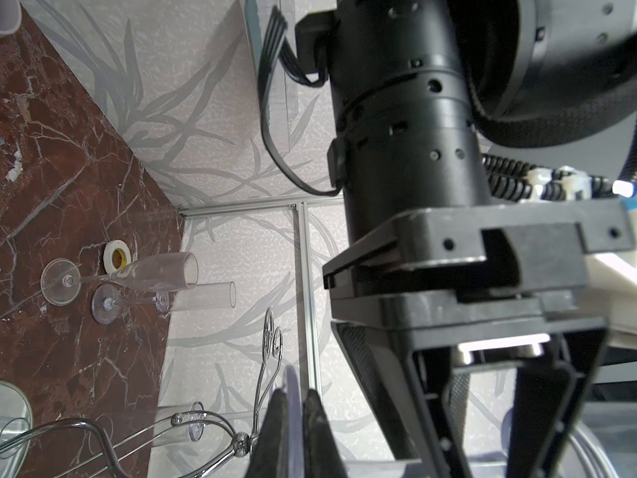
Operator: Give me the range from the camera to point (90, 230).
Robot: About 45.9 centimeters.
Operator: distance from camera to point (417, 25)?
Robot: About 11.2 centimeters.
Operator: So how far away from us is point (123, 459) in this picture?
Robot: About 48.6 centimeters.
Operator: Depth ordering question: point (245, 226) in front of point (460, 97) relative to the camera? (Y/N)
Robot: N.
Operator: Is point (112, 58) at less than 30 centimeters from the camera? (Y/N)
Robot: N.
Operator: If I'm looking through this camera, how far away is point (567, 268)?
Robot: About 7.9 centimeters.
